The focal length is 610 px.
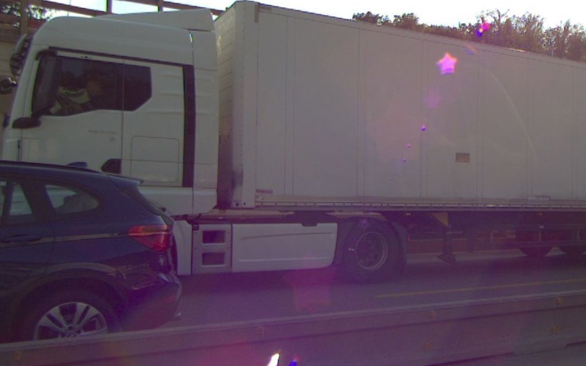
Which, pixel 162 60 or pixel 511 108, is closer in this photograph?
pixel 162 60

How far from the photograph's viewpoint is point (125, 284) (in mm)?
5268

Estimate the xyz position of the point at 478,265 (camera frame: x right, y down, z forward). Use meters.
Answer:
(3.47, 1.49, 11.02)

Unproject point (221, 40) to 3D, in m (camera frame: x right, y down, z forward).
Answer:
(-1.02, -2.03, 9.30)

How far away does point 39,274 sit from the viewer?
15.5 feet

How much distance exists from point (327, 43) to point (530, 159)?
453 cm

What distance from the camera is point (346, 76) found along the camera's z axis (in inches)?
370

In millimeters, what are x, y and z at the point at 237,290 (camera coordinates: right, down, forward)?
(-754, 1459, 8755)

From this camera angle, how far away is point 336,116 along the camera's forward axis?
9.34 m

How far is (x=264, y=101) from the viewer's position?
8896mm

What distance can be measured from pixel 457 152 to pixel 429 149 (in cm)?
56

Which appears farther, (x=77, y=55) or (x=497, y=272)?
(x=497, y=272)

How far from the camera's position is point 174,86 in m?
8.50

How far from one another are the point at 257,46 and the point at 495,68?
177 inches

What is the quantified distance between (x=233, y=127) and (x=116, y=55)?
172 centimetres

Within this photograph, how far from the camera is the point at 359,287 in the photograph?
8855mm

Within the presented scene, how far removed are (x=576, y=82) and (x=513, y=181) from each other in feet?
8.28

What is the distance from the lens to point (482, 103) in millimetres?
10483

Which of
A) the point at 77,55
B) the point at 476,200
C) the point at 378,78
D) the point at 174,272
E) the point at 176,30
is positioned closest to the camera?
the point at 174,272

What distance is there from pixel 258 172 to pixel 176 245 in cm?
372

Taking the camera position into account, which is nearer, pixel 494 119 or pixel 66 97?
pixel 66 97

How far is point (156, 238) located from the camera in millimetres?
5151

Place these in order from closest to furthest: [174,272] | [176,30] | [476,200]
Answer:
[174,272] → [176,30] → [476,200]
